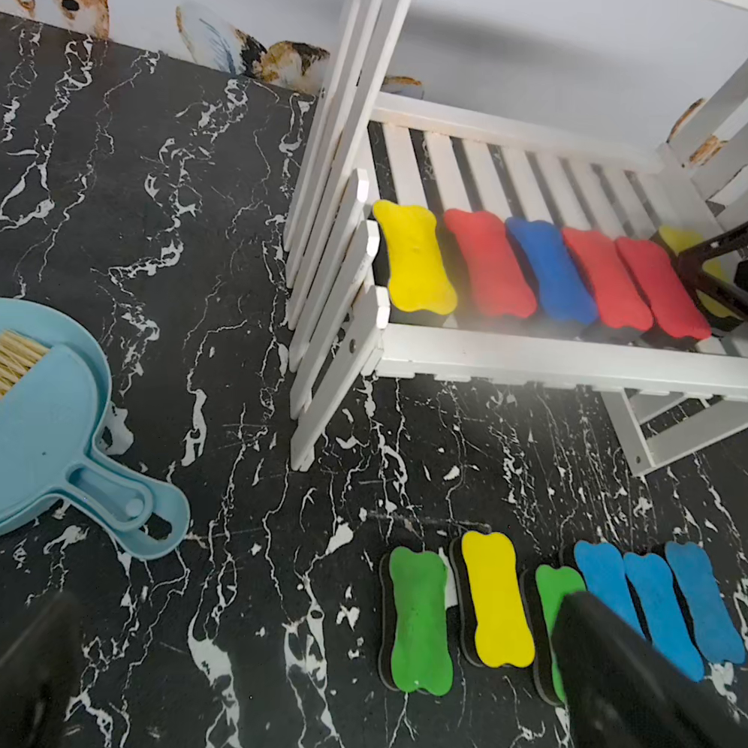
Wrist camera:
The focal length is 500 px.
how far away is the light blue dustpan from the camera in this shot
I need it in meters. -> 0.287 m.
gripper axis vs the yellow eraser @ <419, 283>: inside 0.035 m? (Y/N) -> N.
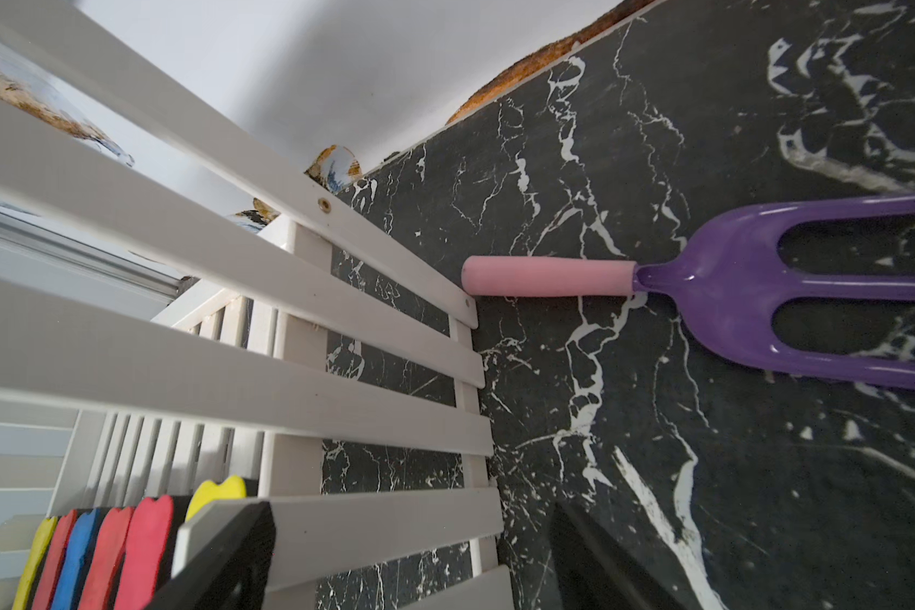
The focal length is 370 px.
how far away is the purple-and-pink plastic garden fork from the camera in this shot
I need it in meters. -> 0.165 m.
